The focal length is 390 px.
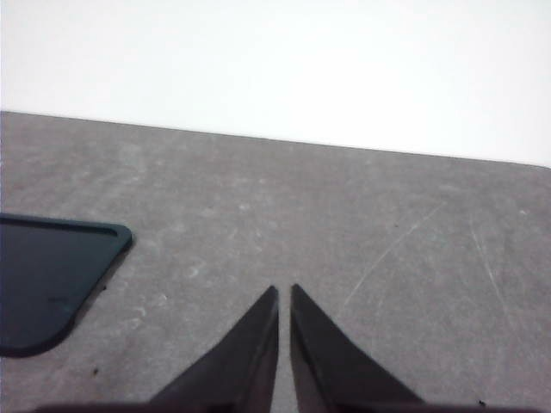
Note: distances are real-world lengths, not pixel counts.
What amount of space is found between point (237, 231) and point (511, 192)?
45.2cm

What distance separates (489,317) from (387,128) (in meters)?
0.447

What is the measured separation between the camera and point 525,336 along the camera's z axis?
327 millimetres

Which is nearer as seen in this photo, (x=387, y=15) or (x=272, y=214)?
(x=272, y=214)

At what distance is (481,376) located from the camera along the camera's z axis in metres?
0.286

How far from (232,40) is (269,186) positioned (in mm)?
290

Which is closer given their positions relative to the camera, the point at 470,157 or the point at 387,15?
the point at 387,15

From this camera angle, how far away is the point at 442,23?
0.644 m

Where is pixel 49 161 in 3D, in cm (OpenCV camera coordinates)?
(-32.2, -6.1, 53.9)

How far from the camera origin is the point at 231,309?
12.62 inches

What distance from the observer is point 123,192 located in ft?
1.576

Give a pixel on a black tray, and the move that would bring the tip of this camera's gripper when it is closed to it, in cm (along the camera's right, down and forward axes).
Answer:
[43,279], offset (-19.9, 3.2, 20.0)

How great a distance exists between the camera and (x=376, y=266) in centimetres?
39.6

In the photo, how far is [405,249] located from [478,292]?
0.276ft

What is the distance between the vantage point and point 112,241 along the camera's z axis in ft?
1.246

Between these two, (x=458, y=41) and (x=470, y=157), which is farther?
(x=470, y=157)

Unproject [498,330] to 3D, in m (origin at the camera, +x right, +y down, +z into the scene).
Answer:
(0.183, 0.106, 0.330)

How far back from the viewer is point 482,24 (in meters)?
0.642
